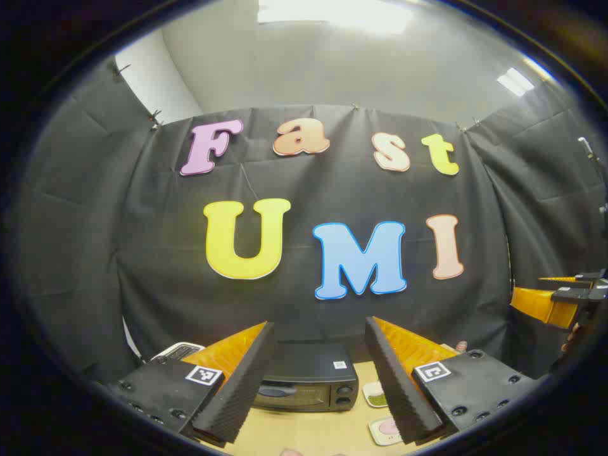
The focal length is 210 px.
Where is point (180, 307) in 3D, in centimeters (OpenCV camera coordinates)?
(-53.6, 37.8, 68.6)

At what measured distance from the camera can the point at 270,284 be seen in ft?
2.327

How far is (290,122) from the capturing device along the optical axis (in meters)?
0.878

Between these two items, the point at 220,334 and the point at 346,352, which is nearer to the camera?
the point at 346,352

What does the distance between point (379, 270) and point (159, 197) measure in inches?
40.75

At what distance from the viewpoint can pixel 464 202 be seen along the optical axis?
779 mm

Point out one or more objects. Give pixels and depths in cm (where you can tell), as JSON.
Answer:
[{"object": "electric oven", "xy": [307, 379], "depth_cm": 35.4}, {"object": "small dish", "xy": [376, 395]}]

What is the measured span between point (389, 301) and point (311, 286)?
31.9 centimetres

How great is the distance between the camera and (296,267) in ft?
2.382

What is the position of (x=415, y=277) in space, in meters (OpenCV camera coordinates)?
(0.451, 0.225, 0.709)

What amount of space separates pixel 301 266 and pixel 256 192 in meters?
0.381

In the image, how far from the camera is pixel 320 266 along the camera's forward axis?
0.730 m

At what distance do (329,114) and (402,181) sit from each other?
1.756ft

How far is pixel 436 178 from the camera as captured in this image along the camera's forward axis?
80.6cm

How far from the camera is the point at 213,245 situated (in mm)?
735

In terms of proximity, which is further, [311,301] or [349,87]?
[349,87]

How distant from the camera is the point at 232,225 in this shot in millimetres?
758

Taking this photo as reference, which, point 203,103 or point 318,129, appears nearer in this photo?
point 318,129
